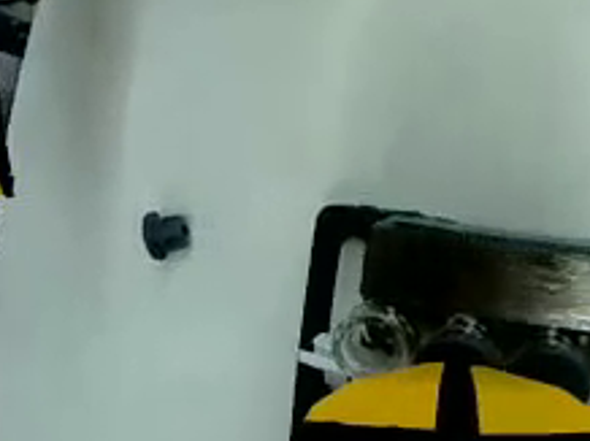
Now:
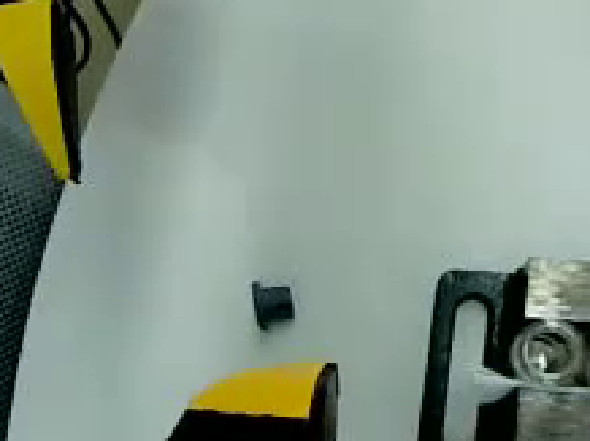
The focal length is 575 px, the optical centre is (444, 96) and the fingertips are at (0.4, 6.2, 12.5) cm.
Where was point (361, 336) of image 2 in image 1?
[259, 264]
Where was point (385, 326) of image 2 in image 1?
[276, 257]
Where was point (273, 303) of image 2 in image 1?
[165, 235]
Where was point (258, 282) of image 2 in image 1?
[157, 213]
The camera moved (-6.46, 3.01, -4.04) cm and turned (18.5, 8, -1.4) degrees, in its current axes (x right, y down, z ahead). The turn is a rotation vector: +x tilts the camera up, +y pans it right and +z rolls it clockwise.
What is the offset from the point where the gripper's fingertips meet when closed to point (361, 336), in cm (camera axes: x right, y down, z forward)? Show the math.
Same point in image 1: (259, 264)
Lens distortion: large, but it mostly cancels out here
Without the rotation = (259, 264) rotated by (-18.5, -8, 1.4) degrees = (115, 509)
Shift in x = 115 - 361 = -246 px
Pixels from centre = 115 - 444 = -329 px
Depth = (focal length * move right - pixels from centre * move ahead) / shift = (575 * (-6.46) - (-329) * (-4.04)) / (-246) = (-3714.5 - 1329.16) / (-246) = -5043.66 / (-246) = 20.5 cm
Right of the camera: about -3.2 cm
Down from the camera: about 9.2 cm
From the fingertips = (right, down, depth) - fingertips = (-3.2, 9.2, 20.5) - (0.4, 6.2, 12.5) = (-3.6, 3.0, 8.0) cm
Between the fingers? no
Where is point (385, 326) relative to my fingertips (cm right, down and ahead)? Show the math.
Same point in image 1: (276, 257)
Lens distortion: large, but it mostly cancels out here
Without the rotation = (276, 257) rotated by (-18.5, -8, 1.4) degrees = (139, 498)
Shift in x = 139 - 385 = -246 px
Pixels from centre = 139 - 444 = -305 px
Depth = (focal length * move right - pixels from centre * move ahead) / shift = (575 * (-6.46) - (-305) * (-4.04)) / (-246) = (-3714.5 - 1232.2) / (-246) = -4946.7 / (-246) = 20.1 cm
Right of the camera: about -2.2 cm
Down from the camera: about 8.5 cm
From the fingertips = (right, down, depth) - fingertips = (-2.2, 8.5, 20.1) - (0.4, 6.2, 12.5) = (-2.6, 2.3, 7.6) cm
Between the fingers? no
